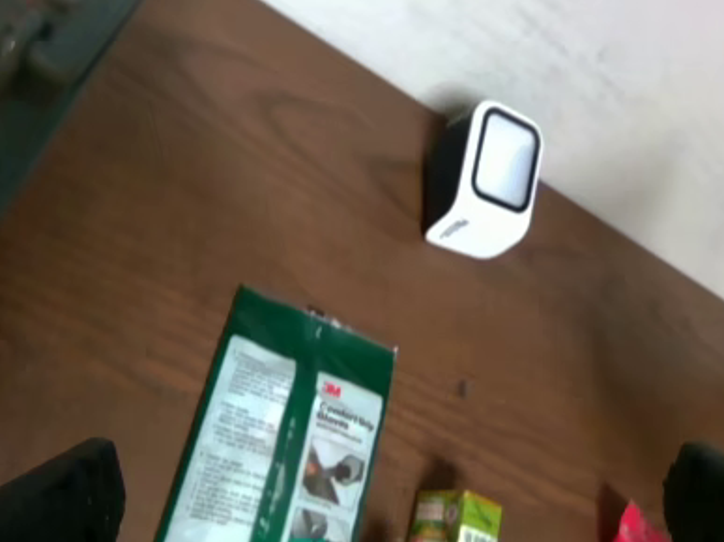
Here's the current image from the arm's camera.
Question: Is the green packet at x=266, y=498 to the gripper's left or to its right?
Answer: Left.

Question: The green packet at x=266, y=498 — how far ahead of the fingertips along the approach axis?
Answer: 0.21 m.

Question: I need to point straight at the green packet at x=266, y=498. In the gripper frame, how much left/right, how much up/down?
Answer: 0.08 m to the left, then 0.24 m down.

